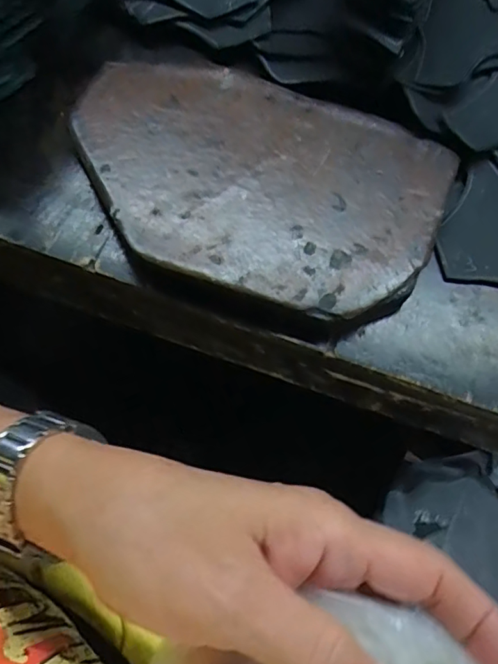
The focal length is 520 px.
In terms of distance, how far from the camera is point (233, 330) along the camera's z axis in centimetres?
35.0

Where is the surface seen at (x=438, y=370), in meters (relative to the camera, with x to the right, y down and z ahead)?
(0.121, 0.025, 0.328)

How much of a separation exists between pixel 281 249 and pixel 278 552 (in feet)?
0.702

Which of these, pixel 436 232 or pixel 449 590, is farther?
pixel 436 232

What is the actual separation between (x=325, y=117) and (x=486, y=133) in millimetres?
116

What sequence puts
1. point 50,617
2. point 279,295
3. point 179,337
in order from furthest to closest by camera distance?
1. point 179,337
2. point 279,295
3. point 50,617

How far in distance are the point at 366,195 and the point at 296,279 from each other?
80 mm

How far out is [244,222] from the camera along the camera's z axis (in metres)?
0.339

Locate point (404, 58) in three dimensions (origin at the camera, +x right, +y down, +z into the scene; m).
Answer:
(0.115, -0.202, 0.381)

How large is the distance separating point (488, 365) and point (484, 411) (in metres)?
0.029

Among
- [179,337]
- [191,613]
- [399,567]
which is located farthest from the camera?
[179,337]

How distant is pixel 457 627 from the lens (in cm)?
16.2

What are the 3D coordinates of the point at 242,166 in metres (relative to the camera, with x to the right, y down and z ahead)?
(-0.005, -0.113, 0.351)

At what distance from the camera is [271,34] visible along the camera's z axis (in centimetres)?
39.3

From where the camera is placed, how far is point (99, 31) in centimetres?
40.5

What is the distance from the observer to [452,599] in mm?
161

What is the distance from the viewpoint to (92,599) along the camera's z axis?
255mm

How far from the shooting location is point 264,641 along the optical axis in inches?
5.42

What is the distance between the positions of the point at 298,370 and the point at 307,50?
0.246 meters

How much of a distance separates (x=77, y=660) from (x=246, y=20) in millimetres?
420

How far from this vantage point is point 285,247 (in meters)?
0.332

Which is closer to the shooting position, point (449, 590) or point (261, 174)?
point (449, 590)

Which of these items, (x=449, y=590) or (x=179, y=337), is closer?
(x=449, y=590)
